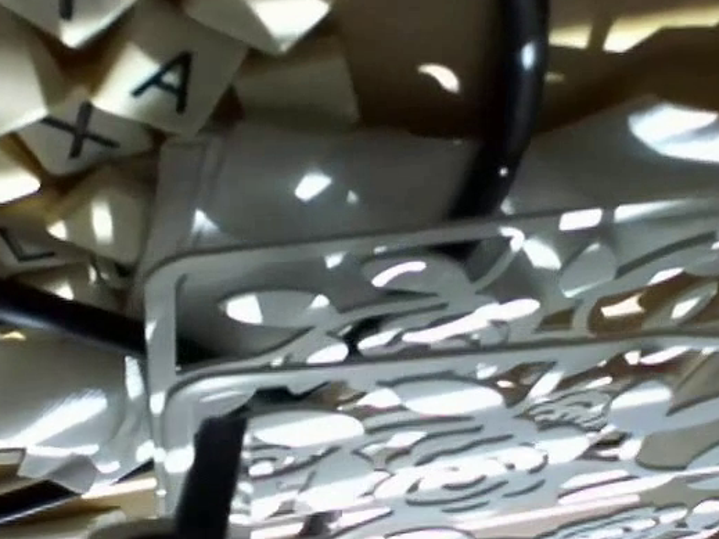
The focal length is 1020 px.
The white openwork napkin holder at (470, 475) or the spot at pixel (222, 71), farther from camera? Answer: The white openwork napkin holder at (470, 475) is deeper.
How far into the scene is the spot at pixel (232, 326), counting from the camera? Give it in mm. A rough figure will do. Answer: Roughly 194 millimetres from the viewpoint.
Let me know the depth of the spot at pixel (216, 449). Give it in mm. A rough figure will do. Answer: That's 140 millimetres.
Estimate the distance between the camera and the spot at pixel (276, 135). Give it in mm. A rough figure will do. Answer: Roughly 172 millimetres from the viewpoint.
